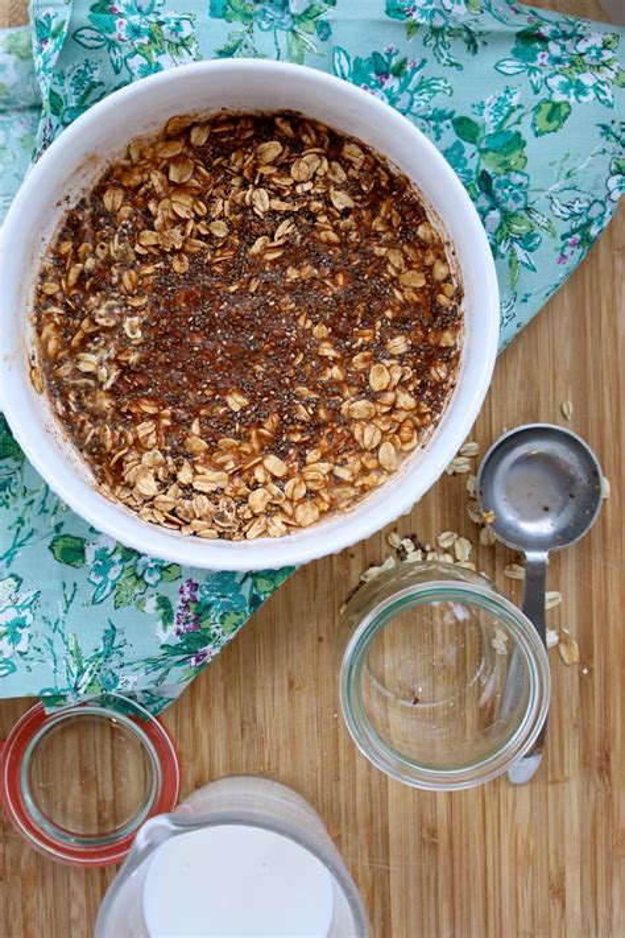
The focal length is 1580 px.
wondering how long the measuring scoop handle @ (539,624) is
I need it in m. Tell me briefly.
About 0.094 m, I think.
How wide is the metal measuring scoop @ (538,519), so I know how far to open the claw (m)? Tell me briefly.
I'd say 0.046 m.
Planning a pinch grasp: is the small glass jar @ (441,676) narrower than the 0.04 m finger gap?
No.
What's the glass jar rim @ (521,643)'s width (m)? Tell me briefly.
roughly 0.084 m
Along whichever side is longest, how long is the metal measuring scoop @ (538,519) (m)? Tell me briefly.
0.147 m or so.
